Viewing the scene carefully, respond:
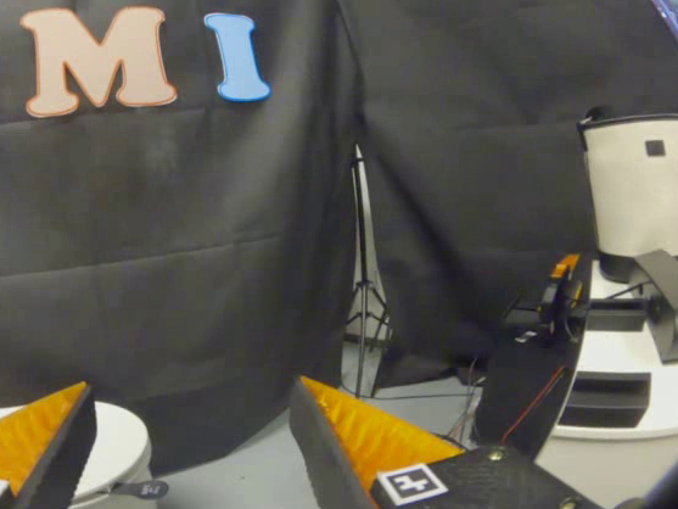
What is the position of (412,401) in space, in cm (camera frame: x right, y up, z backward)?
(27.4, -53.6, -122.7)

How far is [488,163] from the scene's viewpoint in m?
1.097

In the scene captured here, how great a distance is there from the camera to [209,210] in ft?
3.096

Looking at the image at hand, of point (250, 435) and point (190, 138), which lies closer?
point (190, 138)

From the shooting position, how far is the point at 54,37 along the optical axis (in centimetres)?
62.2

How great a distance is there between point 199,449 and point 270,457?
0.210 meters

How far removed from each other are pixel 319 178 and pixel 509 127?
60.4 cm

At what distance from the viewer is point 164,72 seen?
824mm

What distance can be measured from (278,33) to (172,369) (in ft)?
3.759

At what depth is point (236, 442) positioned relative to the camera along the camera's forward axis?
3.532 feet

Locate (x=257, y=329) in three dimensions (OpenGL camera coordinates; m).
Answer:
(-0.214, -0.235, -1.058)

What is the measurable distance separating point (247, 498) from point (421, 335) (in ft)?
2.627

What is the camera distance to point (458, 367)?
51.87 inches

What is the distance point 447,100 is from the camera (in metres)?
1.103

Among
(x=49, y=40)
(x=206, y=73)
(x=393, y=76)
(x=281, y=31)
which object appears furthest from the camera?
(x=393, y=76)

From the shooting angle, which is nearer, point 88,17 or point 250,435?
point 88,17

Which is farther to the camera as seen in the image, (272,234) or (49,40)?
(272,234)

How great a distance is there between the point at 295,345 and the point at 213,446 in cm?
42.9

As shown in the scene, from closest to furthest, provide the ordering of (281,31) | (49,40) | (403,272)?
(49,40)
(281,31)
(403,272)

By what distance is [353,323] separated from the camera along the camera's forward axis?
1.443 meters

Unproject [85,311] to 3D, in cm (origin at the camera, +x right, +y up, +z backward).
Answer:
(-56.7, -16.0, -77.2)

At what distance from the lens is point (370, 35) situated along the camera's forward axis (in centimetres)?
115.0

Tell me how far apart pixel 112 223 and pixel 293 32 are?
85.5cm
